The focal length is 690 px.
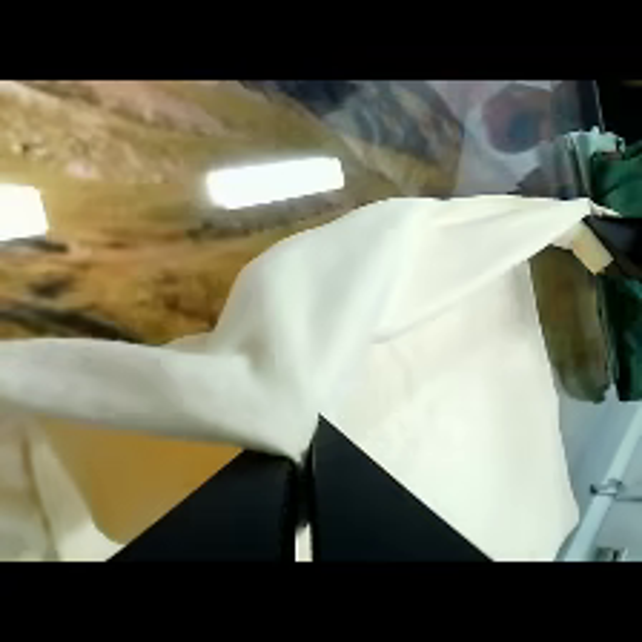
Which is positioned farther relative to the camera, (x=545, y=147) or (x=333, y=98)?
(x=545, y=147)

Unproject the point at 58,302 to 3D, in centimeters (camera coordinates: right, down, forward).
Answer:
(-9.7, -1.2, 27.7)

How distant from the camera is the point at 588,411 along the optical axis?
0.868 metres

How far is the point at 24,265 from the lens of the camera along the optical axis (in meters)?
0.268

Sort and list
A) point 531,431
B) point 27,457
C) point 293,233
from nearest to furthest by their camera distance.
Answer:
1. point 27,457
2. point 293,233
3. point 531,431

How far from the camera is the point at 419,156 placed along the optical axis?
0.547m

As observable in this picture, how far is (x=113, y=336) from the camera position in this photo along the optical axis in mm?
296

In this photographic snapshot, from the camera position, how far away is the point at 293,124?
1.377ft

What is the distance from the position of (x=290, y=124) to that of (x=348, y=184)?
6.3 cm

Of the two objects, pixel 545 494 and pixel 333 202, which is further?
pixel 545 494

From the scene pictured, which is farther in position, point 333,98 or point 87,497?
point 333,98

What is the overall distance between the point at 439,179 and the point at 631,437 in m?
0.682

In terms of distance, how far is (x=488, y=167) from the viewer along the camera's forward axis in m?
0.661

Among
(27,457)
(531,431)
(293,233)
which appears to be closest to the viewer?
(27,457)

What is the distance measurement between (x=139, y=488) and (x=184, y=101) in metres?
0.191

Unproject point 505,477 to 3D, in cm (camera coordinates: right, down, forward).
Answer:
(18.0, 12.7, 60.1)

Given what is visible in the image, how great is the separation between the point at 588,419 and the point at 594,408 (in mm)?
32

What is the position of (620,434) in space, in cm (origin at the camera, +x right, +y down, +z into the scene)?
(46.4, 14.8, 99.5)

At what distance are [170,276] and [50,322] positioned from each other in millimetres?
69

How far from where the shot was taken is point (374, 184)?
1.594ft

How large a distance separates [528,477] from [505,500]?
0.199 ft

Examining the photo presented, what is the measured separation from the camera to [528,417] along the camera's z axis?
657mm

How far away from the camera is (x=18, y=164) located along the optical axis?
0.272 metres
